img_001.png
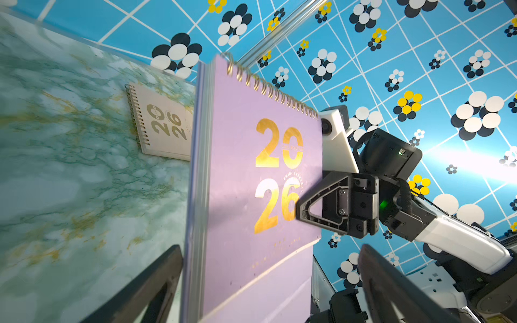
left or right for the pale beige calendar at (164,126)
Left, I think.
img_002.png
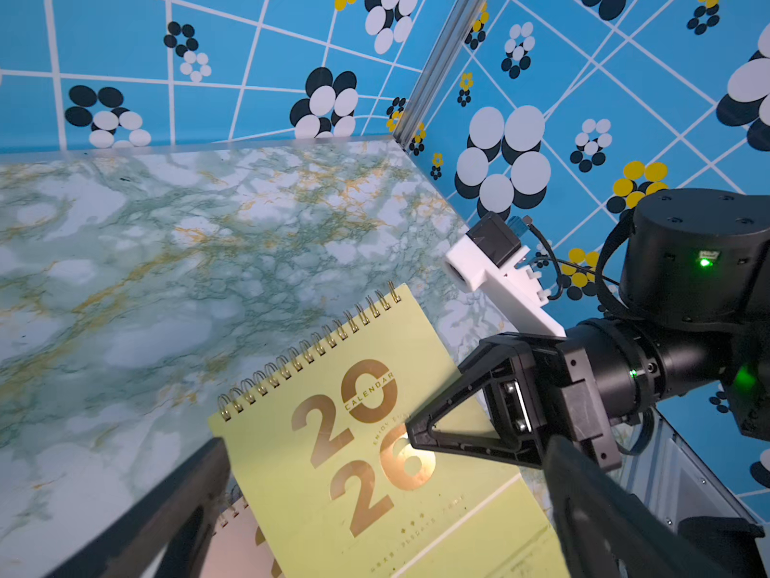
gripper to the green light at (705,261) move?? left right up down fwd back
It needs 16.6 cm to the right, 1.7 cm up and 8.7 cm forward.
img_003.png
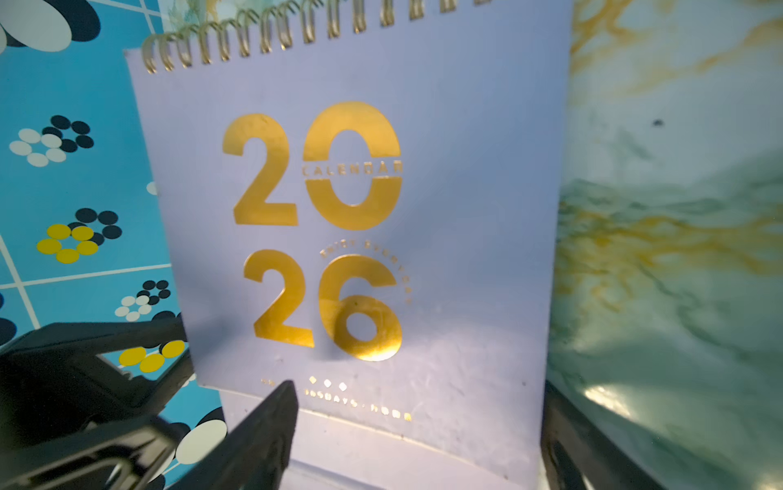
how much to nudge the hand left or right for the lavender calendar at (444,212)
Estimate: 1.1 cm to the right.
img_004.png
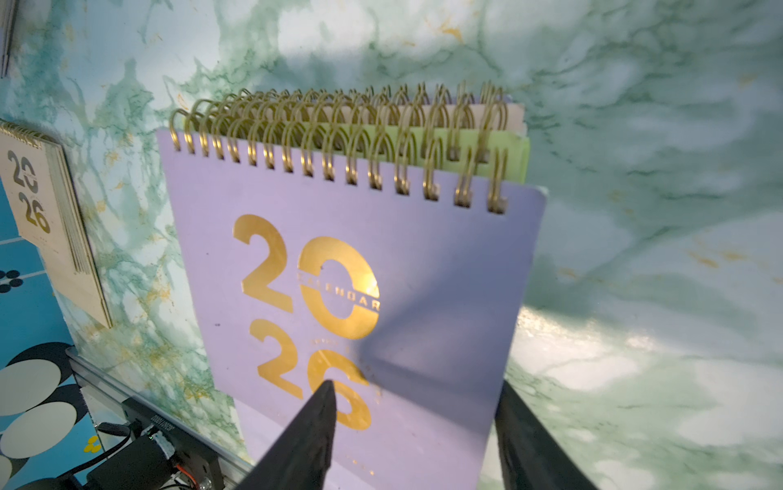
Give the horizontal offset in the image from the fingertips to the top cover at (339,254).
That's 2.2 cm to the left.
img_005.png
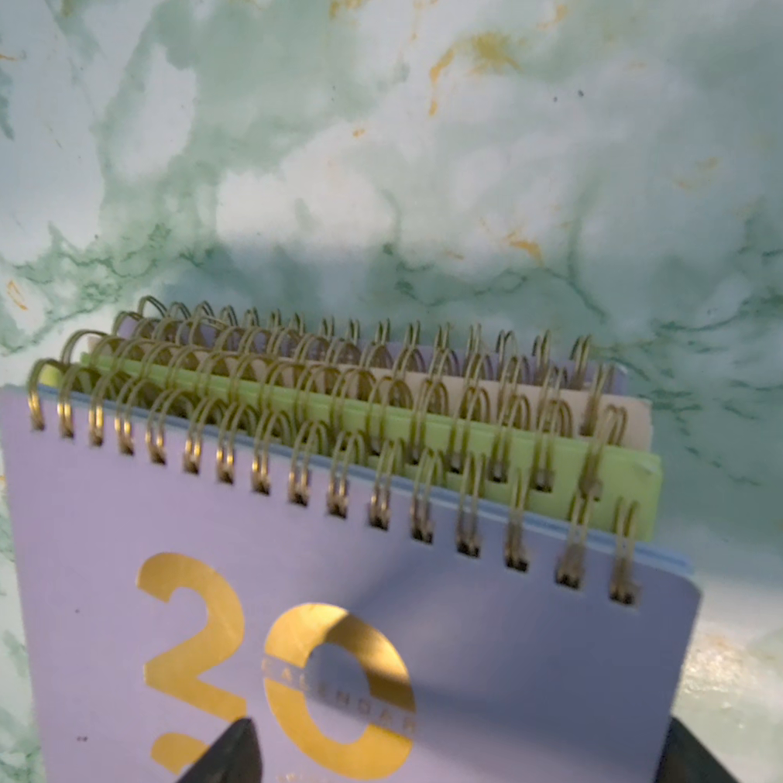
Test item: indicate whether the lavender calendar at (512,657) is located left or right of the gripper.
Easy: right.
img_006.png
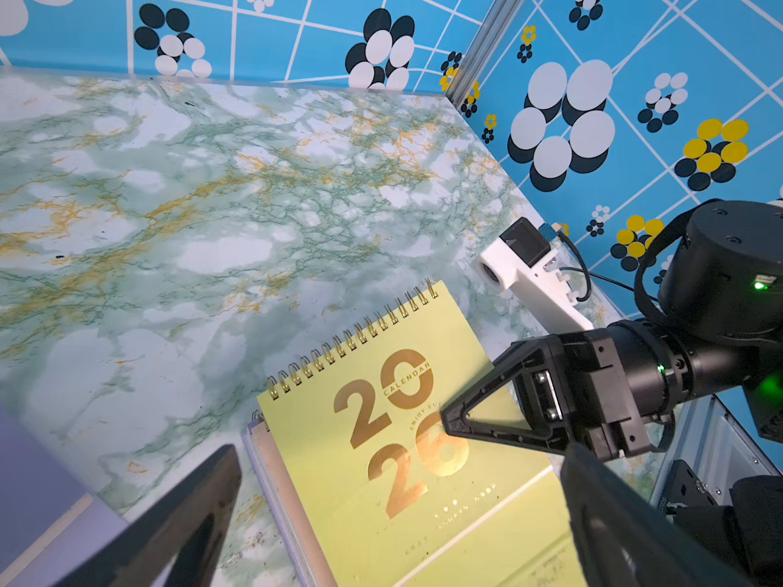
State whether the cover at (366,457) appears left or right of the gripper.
Looks like left.
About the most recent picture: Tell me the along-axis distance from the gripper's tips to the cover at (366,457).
Approximately 7.7 cm.
